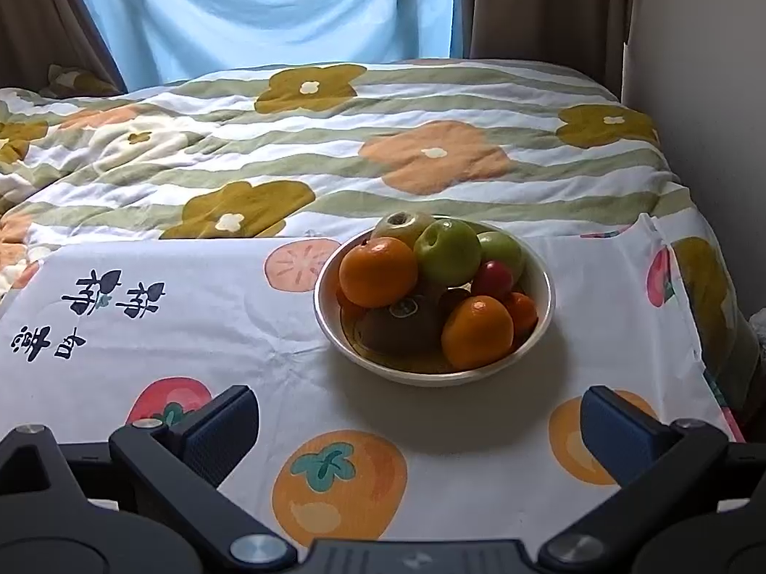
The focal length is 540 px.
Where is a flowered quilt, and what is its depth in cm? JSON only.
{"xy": [526, 147], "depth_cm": 107.1}
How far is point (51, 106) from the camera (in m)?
1.304
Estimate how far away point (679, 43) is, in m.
1.143
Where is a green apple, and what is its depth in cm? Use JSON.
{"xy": [446, 248], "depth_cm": 41.8}
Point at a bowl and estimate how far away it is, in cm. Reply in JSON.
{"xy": [535, 281], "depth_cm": 46.5}
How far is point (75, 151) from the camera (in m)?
1.119
